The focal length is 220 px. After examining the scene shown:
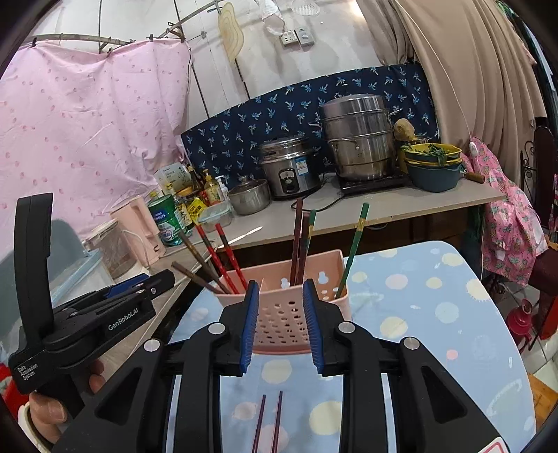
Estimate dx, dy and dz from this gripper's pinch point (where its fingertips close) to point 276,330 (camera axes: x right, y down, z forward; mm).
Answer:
(-7, 109, 174)

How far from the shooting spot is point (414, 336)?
0.866ft

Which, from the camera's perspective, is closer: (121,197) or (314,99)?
(121,197)

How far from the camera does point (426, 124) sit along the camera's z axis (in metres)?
0.775

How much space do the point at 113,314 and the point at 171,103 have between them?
51.32 inches

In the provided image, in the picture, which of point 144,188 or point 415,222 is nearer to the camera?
point 415,222

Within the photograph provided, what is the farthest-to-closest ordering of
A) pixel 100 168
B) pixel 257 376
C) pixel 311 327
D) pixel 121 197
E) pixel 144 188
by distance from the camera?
pixel 144 188 > pixel 121 197 > pixel 100 168 > pixel 257 376 > pixel 311 327

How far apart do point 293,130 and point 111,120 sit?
0.921 m

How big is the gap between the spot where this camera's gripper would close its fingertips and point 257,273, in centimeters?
20.9

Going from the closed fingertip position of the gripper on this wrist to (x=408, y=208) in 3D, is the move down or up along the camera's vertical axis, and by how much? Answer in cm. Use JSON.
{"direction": "up", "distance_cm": 11.3}

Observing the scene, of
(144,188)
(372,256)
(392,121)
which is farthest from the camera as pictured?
(144,188)

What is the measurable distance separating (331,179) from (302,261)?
872 mm

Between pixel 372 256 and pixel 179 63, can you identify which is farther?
pixel 179 63

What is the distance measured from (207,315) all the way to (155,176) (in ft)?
2.935

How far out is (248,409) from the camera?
24.3 cm

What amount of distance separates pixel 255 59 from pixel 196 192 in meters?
0.860

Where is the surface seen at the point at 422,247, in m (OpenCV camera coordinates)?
(0.345, 0.032, 0.442)

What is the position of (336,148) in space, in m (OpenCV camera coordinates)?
(0.210, -0.319, 0.746)

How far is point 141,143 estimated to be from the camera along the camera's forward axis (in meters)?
0.860

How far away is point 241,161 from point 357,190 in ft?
2.366

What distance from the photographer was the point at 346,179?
2.666 feet

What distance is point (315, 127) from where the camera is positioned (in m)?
1.011

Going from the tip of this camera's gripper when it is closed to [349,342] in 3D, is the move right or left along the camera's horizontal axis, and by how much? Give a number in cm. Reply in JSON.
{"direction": "right", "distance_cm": 2.4}

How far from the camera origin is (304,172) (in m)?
0.883

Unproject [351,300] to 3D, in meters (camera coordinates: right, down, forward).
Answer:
(0.137, 0.128, 0.389)

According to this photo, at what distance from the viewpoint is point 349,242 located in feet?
2.279

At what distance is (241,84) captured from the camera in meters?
1.038
